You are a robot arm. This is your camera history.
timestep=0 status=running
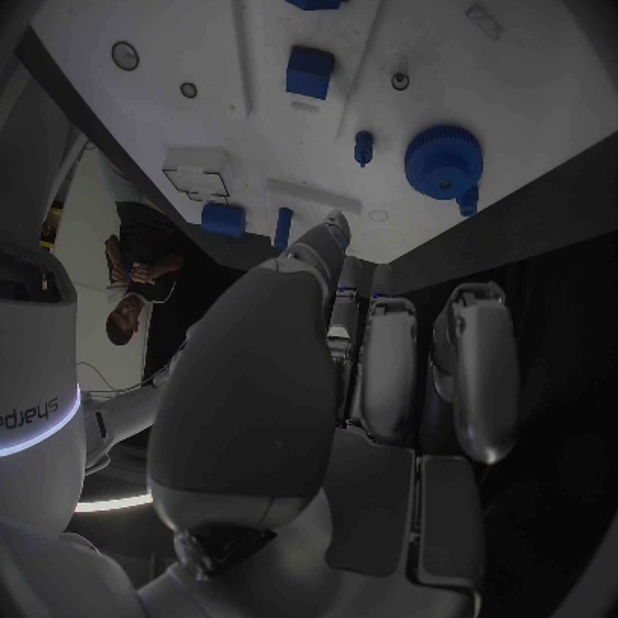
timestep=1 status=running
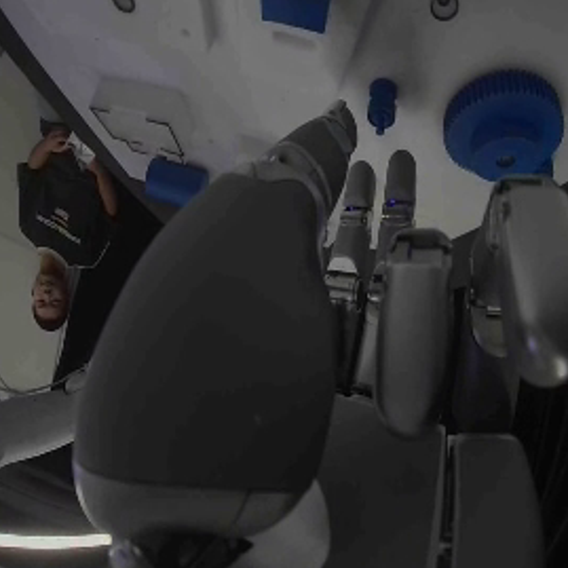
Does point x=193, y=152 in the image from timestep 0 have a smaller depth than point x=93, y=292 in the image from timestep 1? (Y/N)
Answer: Y.
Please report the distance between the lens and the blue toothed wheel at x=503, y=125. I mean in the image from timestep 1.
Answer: ~93 millimeters.
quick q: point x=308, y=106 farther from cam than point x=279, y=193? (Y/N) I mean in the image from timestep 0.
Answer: N.
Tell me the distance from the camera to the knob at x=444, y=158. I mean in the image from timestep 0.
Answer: ~108 millimeters.
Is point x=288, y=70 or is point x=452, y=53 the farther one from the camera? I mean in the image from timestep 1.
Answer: Point x=288, y=70.
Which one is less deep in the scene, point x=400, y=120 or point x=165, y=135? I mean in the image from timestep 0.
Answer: Point x=400, y=120.
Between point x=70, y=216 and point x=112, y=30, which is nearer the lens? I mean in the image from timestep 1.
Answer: Point x=112, y=30.
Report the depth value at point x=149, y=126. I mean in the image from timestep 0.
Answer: ~124 millimeters.
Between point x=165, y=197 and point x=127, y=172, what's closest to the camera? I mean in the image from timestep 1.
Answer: Point x=165, y=197.
